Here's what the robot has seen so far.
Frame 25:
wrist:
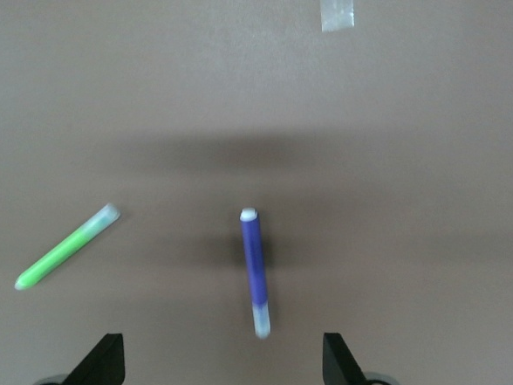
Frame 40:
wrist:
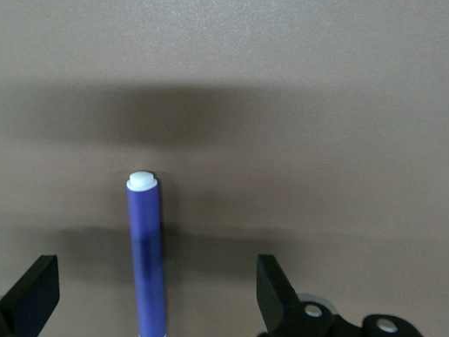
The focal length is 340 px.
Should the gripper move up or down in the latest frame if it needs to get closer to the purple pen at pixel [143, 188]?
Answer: up
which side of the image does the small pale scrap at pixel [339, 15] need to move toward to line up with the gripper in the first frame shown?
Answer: left
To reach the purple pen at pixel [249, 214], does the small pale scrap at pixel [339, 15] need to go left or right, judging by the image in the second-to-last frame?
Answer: left
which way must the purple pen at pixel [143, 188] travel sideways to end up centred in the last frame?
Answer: right
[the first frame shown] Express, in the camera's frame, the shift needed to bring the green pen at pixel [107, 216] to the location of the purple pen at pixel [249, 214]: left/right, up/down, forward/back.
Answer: 13.1 cm right, 0.2 cm up, 1.1 cm back
